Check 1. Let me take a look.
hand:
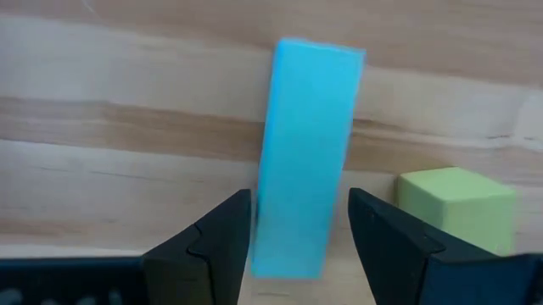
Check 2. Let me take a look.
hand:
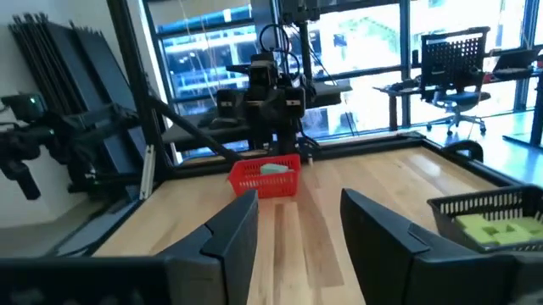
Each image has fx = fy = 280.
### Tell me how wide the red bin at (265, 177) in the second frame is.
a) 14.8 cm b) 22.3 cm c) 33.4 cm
a)

